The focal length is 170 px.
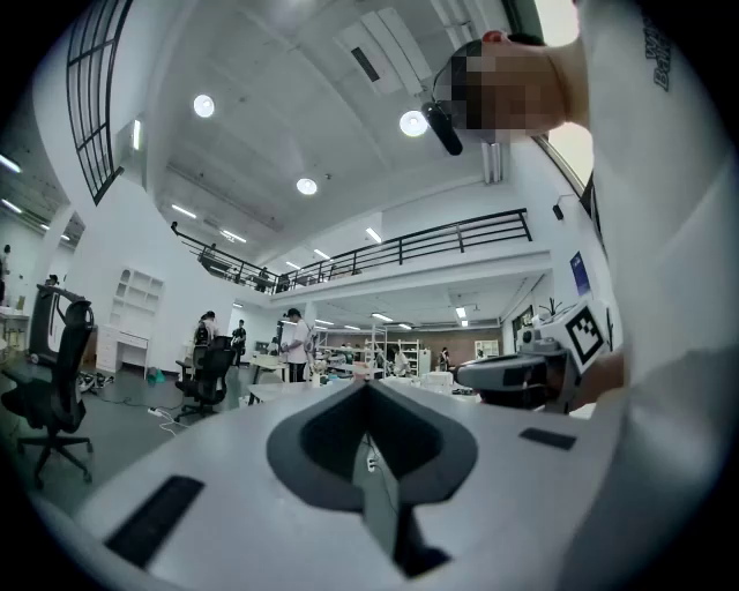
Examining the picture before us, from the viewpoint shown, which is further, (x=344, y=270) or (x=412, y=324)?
(x=412, y=324)

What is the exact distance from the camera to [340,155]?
3962 mm

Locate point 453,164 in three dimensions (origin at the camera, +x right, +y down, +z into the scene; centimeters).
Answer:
(212.2, -328.0, 349.5)

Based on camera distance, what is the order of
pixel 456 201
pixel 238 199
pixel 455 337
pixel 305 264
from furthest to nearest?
pixel 305 264 → pixel 455 337 → pixel 238 199 → pixel 456 201

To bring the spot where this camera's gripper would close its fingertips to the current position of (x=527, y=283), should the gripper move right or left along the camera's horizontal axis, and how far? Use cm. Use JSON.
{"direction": "right", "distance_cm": 357.1}

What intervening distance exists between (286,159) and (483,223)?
5.374 metres

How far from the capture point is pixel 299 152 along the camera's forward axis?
3835 mm

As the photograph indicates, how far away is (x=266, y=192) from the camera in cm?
502.9

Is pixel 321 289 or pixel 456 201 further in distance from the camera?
pixel 321 289

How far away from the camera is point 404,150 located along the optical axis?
3721 millimetres

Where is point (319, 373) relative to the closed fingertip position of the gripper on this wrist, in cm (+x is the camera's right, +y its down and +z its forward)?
(-48.6, 71.1, 147.2)

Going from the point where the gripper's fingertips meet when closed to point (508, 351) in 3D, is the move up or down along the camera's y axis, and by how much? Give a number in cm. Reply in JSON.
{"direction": "down", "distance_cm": 225.5}

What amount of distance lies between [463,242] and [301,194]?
5245 mm

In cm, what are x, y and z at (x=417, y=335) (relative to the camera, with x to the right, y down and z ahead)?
(242.8, 198.9, 831.9)

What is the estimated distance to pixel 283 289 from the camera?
665.4 centimetres

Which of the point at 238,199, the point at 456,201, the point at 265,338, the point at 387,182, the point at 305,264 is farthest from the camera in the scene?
the point at 305,264

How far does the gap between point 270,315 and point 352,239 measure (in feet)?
15.627

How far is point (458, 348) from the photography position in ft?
23.700

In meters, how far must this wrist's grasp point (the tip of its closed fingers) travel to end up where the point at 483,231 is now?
3.904

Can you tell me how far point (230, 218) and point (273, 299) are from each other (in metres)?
4.267

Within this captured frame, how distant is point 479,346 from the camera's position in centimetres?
685.2

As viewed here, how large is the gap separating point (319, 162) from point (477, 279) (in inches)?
197.59

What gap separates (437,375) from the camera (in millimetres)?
4749

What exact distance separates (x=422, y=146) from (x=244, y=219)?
23.678 ft

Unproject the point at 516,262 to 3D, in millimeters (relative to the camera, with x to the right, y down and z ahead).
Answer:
(2452, -542, 2343)

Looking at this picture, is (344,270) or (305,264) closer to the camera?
(344,270)

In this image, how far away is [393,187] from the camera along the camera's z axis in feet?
14.129
